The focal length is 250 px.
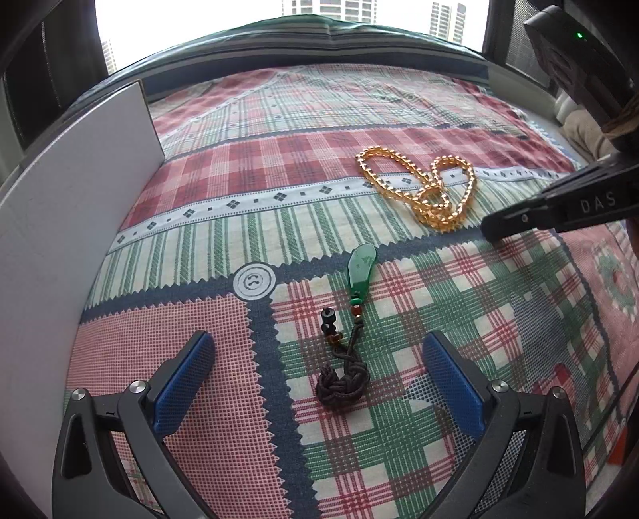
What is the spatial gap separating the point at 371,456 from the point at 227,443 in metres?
0.062

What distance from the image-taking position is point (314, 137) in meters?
0.218

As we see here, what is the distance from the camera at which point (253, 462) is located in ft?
0.252

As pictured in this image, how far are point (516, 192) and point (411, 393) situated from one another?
0.210m

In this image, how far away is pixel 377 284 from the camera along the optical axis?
127mm

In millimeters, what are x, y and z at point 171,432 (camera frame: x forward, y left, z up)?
(59, 50, -58)

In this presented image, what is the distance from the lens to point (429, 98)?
32.4 cm

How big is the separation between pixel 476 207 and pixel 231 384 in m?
0.199

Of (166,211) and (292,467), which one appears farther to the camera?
(166,211)

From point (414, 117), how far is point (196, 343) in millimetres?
328

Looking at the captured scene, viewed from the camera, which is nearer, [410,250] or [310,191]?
[410,250]

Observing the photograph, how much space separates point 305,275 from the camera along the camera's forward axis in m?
0.131

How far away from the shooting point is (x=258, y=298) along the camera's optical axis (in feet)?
0.401

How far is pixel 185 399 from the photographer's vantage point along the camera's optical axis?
7.5cm

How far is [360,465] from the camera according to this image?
7.7cm

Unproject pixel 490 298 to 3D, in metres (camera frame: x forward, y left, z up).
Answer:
(0.118, -0.101, -0.020)

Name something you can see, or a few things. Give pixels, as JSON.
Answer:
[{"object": "green pendant cord", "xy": [362, 271]}]

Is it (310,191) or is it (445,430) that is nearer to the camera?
(445,430)
